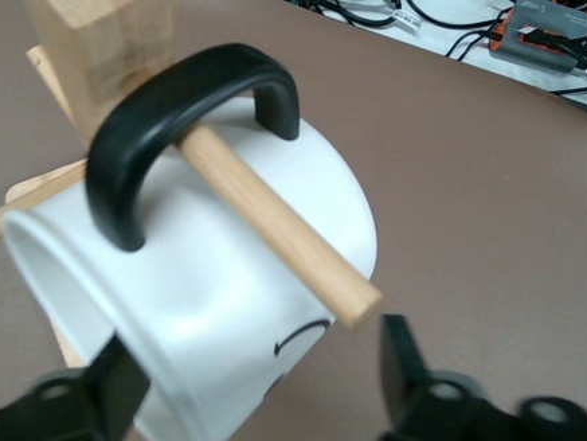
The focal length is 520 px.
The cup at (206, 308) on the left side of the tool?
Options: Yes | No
Yes
